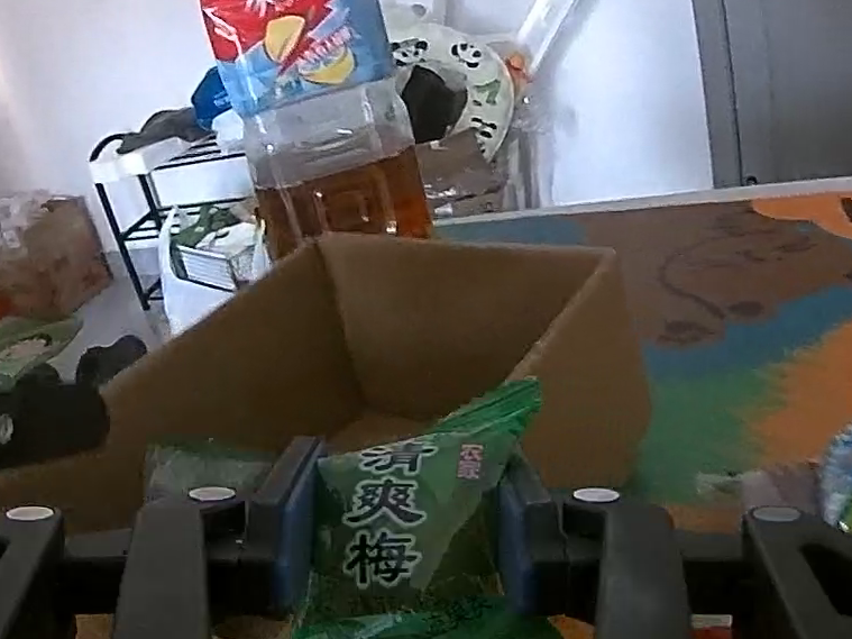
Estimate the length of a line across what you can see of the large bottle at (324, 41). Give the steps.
Physical size ≈ 10.2 cm
Opposite edges: (220, 68), (384, 27)
Size in pixels = √((384 - 220)² + (68 - 27)²) = 169 px
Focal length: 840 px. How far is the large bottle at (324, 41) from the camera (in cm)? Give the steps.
Depth = focal length × physical size / size in pixels = 840 × 10.2 / 169 = 50.7 cm
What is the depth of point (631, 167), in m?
2.04
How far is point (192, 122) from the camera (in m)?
2.21
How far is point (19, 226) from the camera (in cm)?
246.2
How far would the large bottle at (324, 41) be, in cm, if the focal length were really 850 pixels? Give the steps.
Depth = focal length × physical size / size in pixels = 850 × 10.2 / 169 = 51.3 cm
